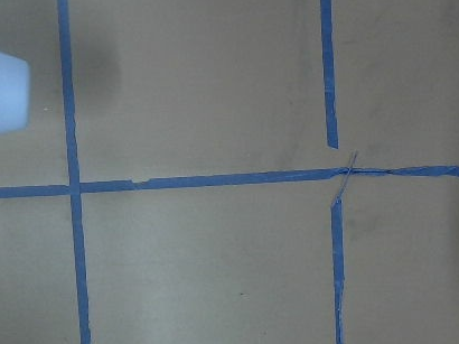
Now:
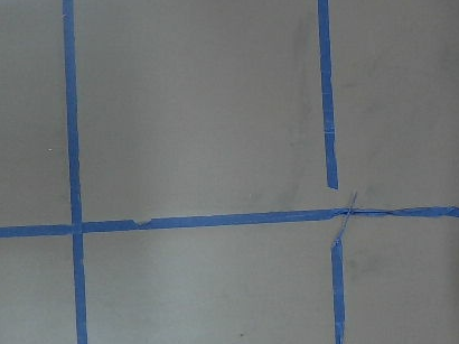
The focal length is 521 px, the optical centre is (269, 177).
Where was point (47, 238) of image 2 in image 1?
[45, 198]
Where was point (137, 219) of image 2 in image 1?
[135, 179]
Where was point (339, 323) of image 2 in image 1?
[339, 282]
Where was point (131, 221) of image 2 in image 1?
[129, 181]
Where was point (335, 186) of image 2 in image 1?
[335, 145]
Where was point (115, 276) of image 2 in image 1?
[114, 236]
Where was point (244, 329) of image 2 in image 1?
[244, 288]
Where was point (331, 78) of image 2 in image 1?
[332, 35]
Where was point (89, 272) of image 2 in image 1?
[87, 232]
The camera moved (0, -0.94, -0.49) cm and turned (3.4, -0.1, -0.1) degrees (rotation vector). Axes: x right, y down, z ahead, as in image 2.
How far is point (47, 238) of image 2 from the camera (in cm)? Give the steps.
Match in image 1: (45, 198)
Lens distortion: small
Without the rotation = (45, 198) rotated by (-3.4, 0.1, 0.1) degrees = (45, 229)
Parallax in y = 229 - 238 = -9 px, too small to triangulate
Estimated depth ≈ 49.3 cm
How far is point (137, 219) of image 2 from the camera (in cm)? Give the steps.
Match in image 1: (135, 179)
Lens distortion: small
Without the rotation = (135, 179) rotated by (-3.4, 0.1, 0.1) degrees = (136, 210)
Parallax in y = 210 - 219 = -9 px, too small to triangulate
Estimated depth ≈ 49.2 cm
